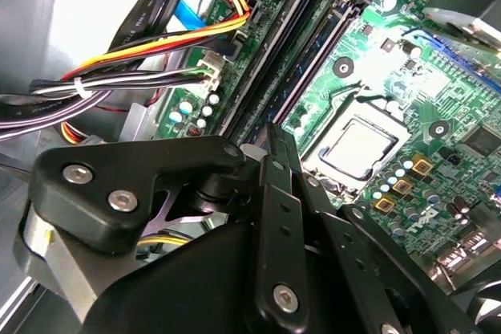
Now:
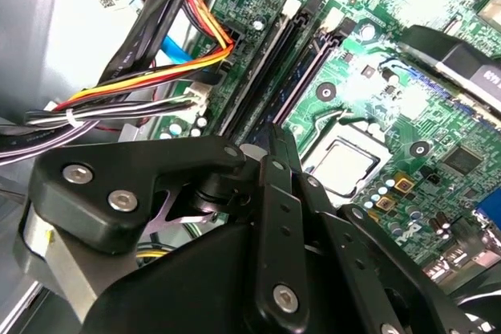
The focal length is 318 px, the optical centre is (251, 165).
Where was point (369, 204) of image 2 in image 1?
[386, 187]
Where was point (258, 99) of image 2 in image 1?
[272, 75]
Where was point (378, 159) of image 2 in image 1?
[396, 139]
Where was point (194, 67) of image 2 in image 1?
[209, 33]
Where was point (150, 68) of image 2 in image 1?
[163, 33]
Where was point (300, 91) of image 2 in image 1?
[316, 66]
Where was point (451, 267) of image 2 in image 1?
[468, 255]
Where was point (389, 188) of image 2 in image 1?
[406, 170]
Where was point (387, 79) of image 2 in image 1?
[408, 53]
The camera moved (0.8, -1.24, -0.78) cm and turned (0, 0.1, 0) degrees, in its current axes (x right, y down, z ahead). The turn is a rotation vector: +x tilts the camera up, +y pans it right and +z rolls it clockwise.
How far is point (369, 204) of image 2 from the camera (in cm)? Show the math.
Match in image 1: (386, 187)
Lens distortion: small
With the camera's turn undone = (386, 187) rotated by (0, -0.1, 0) degrees = (385, 187)
Parallax in y = 187 − 204 = -17 px
Pixels from centre = 187 − 165 = 22 px
Depth = (focal length × move down − pixels from centre × move ahead) / parallax = (318 × (-1.24) − 22 × (-0.78)) / (-17) = (-394.32 − (-17.16)) / (-17) = -377.16 / (-17) = 22.2 cm
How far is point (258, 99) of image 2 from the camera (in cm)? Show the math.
Match in image 1: (272, 75)
Lens distortion: small
With the camera's turn undone = (272, 75) rotated by (0, -0.1, 0) degrees = (271, 75)
Parallax in y = 75 − 99 = -24 px
Pixels from centre = 75 − 165 = -90 px
Depth = (focal length × move down − pixels from centre × move ahead) / parallax = (318 × (-1.24) − (-90) × (-0.78)) / (-24) = (-394.32 − 70.2) / (-24) = -464.52 / (-24) = 19.4 cm
